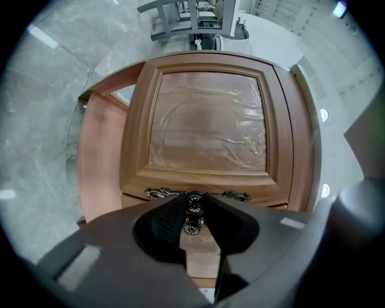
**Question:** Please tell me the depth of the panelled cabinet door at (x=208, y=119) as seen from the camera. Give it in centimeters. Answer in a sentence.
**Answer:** The range from the camera to the panelled cabinet door at (x=208, y=119) is 12.7 cm.

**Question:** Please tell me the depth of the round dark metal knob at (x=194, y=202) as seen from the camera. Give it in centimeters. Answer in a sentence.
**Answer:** The range from the camera to the round dark metal knob at (x=194, y=202) is 9.6 cm.

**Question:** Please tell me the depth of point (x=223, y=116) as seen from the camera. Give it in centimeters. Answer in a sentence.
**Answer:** The range from the camera to point (x=223, y=116) is 12.6 cm.

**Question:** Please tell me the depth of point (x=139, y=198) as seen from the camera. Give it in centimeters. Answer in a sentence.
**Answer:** The range from the camera to point (x=139, y=198) is 11.8 cm.

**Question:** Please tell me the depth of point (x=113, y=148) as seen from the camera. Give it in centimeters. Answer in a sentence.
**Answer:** The range from the camera to point (x=113, y=148) is 35.2 cm.

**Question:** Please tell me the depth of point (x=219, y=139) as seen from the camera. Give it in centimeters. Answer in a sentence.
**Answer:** The range from the camera to point (x=219, y=139) is 12.4 cm.

